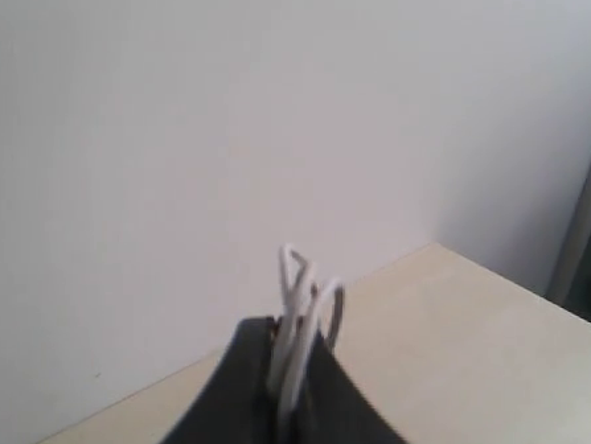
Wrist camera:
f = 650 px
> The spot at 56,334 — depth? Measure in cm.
53.2 centimeters.
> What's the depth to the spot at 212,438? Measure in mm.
78 millimeters.
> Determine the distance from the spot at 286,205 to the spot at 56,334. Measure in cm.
25.9 centimeters.
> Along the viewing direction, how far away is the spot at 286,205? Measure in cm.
67.4 centimeters.
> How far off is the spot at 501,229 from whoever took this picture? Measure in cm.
112.3 centimeters.
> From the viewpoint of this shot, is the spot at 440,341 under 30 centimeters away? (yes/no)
No.
